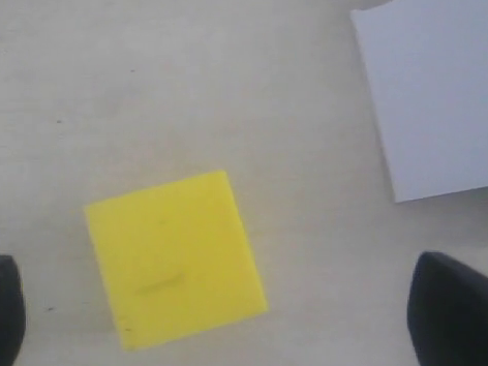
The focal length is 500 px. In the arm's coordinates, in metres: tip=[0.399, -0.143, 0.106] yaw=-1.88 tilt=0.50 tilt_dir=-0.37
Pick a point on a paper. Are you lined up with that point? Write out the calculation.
Paper: pixel (457, 54)
Spot straight below the gripper: (202, 292)
Gap right in the picture ≈ 0.125 m
Gap up in the picture ≈ 0.118 m
Picture right, in the arm's axes = (cos(yaw), sin(yaw)) = (cos(-1.88), sin(-1.88)) = (-0.304, -0.953)
Picture up, in the arm's axes = (-sin(yaw), cos(yaw)) = (0.953, -0.304)
Move = gap right · picture right + gap up · picture up = 0.125 · (-0.304, -0.953) + 0.118 · (0.953, -0.304) = (0.074, -0.155) m
Goal = tip + move = (0.399, -0.143) + (0.074, -0.155) = (0.473, -0.298) m
Distance to move = √(0.074² + (-0.155)²) = 0.172 m
Lined up (within 0.02 m)? 0.172 ≥ 0.02, so no
